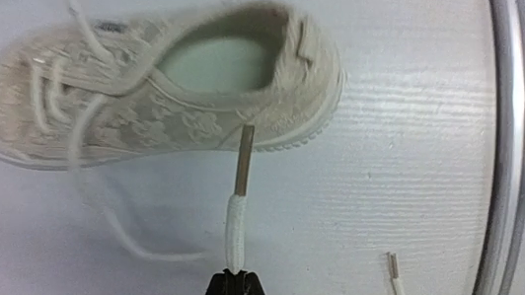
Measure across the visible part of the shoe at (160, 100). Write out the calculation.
Real span ≈ 6.4 cm
Opposite edges: (153, 15), (165, 151)
Span in pixels = sqrt((165 - 153)^2 + (151 - 15)^2) = 137 px
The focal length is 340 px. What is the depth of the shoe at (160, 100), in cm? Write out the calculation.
Depth = focal length * real span / span in pixels = 340 * 6.4 / 137 = 15.9 cm
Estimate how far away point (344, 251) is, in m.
0.19
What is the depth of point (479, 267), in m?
0.18
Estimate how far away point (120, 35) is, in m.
0.15
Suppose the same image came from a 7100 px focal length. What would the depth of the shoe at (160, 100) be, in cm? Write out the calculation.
Depth = focal length * real span / span in pixels = 7100 * 6.4 / 137 = 331.7 cm
